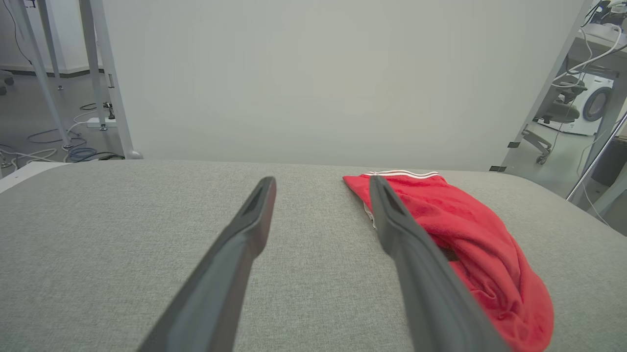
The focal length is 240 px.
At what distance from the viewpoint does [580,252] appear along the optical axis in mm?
341

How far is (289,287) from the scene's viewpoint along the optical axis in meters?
0.235

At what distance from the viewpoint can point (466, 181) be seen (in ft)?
1.690

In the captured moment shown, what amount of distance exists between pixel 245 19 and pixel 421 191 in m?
0.522

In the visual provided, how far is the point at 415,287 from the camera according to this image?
6.2 cm

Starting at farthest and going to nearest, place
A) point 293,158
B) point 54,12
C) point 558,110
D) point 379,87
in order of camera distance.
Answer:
point 54,12
point 558,110
point 293,158
point 379,87

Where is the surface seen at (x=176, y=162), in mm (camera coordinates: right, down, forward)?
(-252, -9, 436)

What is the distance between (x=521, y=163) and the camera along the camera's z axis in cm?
179.9

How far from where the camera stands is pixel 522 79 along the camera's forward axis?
665 millimetres

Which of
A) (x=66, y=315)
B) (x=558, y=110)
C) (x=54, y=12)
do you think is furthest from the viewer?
(x=54, y=12)

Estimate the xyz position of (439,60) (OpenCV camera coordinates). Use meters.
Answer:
(0.330, -0.281, 0.620)

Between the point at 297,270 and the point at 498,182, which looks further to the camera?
the point at 498,182

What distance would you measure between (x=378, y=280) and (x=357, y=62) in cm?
52.7

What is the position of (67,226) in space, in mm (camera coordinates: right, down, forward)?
(-287, 69, 266)

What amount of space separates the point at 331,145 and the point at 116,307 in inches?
23.51

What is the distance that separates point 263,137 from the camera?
688mm

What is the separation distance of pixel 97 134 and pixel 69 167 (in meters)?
1.179

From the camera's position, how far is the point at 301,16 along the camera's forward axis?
21.51 inches

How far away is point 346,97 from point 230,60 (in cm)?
30.6

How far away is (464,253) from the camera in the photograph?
23.9 centimetres

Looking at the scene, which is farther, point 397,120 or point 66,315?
point 397,120

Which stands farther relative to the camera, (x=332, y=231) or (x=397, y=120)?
(x=397, y=120)

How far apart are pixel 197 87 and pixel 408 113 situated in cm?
57.7
